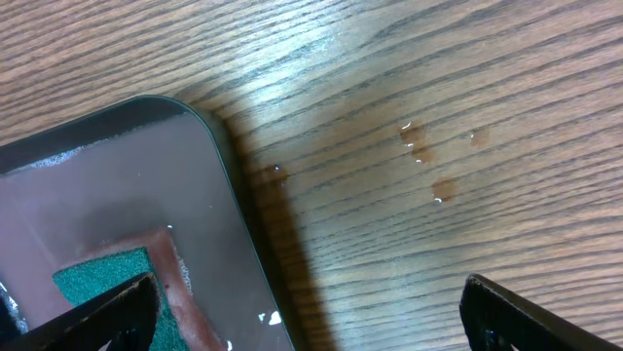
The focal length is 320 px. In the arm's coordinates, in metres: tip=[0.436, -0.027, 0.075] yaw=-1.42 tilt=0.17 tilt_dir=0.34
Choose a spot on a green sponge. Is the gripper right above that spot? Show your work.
Green sponge: pixel (90, 278)
Where the gripper would land: (314, 200)
Gap right in the picture ≈ -0.119 m
Gap up in the picture ≈ -0.041 m
Picture right, in the arm's axes = (cos(yaw), sin(yaw)) = (cos(-1.42), sin(-1.42)) = (0.150, -0.989)
Picture up, in the arm's axes = (-sin(yaw), cos(yaw)) = (0.989, 0.150)
Move = gap right × picture right + gap up × picture up = -0.119 × (0.150, -0.989) + (-0.041) × (0.989, 0.150) = (-0.058, 0.112) m
Target = tip + move = (0.436, -0.027) + (-0.058, 0.112) = (0.378, 0.085) m
Length of the move = √((-0.058)² + 0.112²) = 0.126 m
Lined up (within 0.02 m)? 0.126 ≥ 0.02, so no
